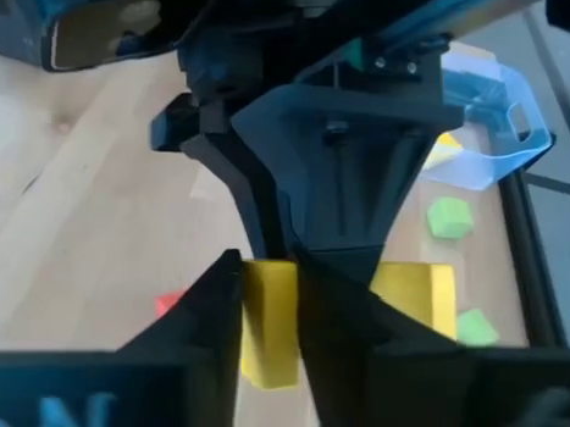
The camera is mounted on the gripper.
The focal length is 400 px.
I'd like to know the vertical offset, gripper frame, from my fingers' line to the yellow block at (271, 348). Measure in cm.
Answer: 1.3 cm down.
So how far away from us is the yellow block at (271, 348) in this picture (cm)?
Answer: Approximately 10.0 cm.
